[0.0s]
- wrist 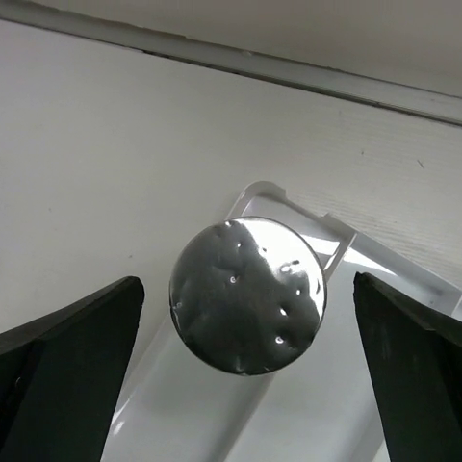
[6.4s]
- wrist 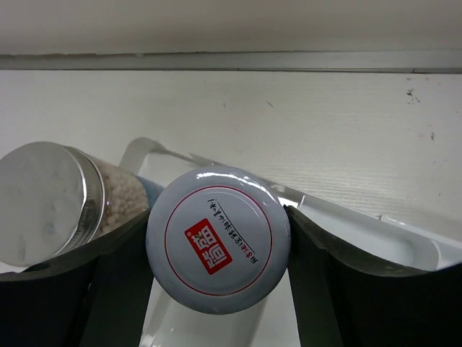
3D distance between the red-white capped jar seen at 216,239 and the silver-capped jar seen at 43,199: 82 mm
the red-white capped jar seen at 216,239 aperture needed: 59 mm
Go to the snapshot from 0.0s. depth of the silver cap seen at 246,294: 135 mm
